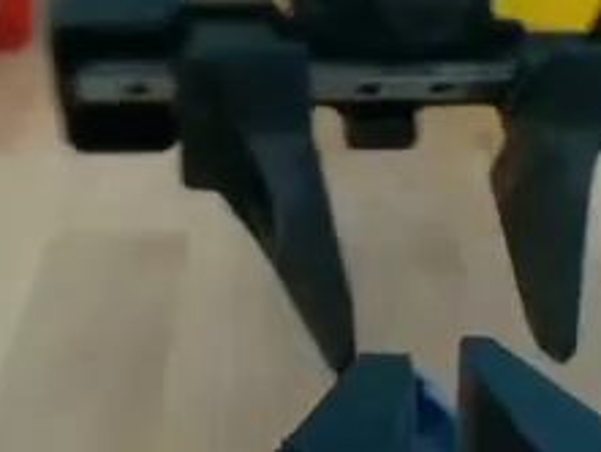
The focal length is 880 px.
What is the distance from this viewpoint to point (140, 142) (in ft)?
0.80

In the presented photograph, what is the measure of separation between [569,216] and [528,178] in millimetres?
14

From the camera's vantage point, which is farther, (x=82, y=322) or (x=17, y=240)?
(x=17, y=240)

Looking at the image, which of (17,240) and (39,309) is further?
(17,240)

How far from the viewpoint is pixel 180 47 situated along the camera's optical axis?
0.21 m

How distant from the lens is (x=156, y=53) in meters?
0.21

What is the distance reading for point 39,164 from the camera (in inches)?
13.75

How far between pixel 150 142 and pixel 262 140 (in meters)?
0.05

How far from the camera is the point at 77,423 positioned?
9.60 inches

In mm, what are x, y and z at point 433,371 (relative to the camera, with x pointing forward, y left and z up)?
(255, -39, -42)

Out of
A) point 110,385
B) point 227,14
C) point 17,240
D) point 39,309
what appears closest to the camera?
point 227,14

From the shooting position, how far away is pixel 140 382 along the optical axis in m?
0.26

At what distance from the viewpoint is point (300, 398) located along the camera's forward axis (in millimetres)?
249

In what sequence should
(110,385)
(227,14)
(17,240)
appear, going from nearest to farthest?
(227,14) < (110,385) < (17,240)

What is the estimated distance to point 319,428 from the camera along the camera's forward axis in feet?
0.26

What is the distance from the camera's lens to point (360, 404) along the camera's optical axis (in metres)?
0.09

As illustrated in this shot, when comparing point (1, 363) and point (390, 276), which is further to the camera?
point (390, 276)

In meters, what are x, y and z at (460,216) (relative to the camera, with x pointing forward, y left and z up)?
(0.316, -0.058, 0.003)

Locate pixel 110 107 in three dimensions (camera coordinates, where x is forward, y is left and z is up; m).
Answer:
(0.230, 0.049, 0.031)

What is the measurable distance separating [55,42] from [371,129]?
3.51 inches

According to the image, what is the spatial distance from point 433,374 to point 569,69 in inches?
3.74

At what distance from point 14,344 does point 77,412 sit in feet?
0.12

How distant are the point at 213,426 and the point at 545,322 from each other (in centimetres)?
9.5
